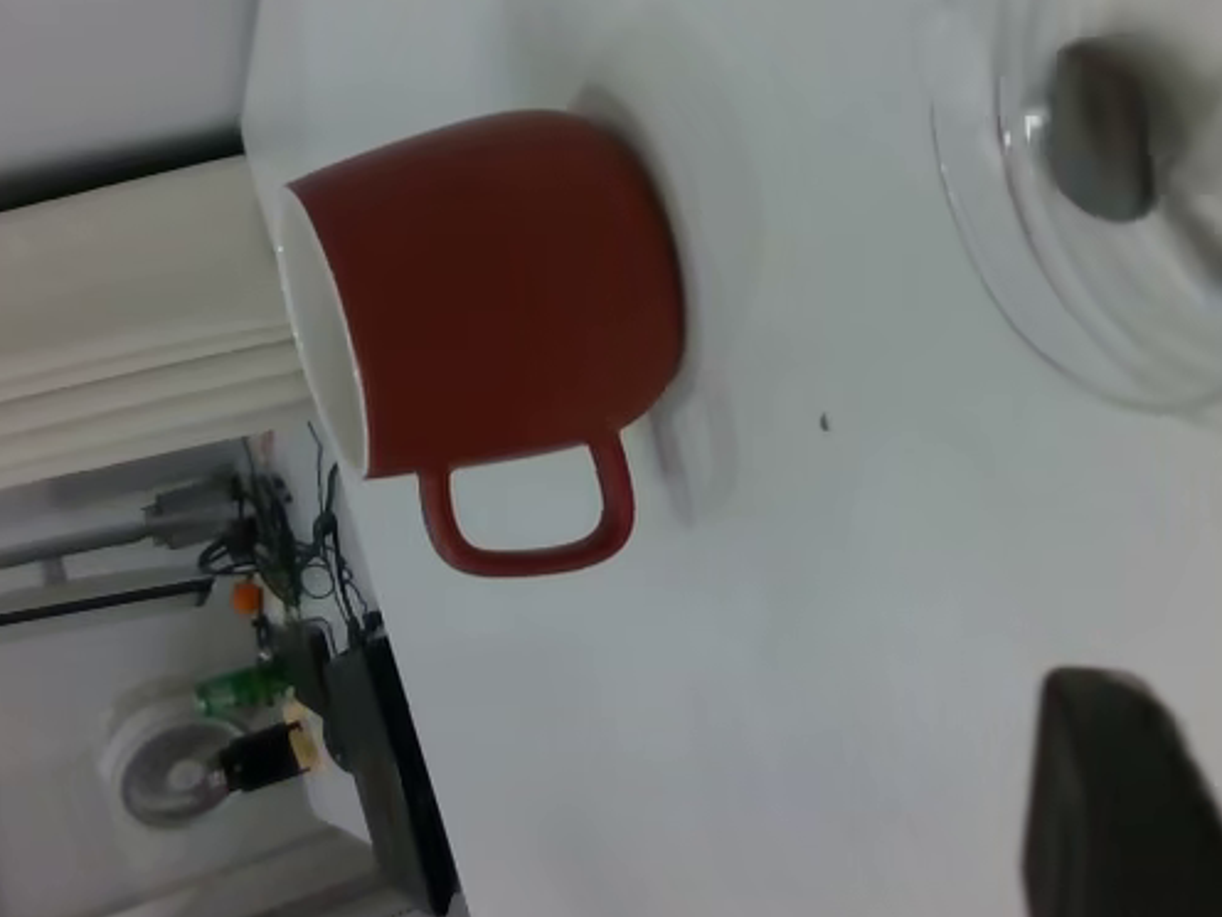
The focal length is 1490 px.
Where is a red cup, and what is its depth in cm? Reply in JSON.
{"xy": [484, 297], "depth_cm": 36.1}
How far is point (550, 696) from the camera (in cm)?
61.5
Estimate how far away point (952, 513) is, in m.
0.299
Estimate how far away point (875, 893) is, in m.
0.378
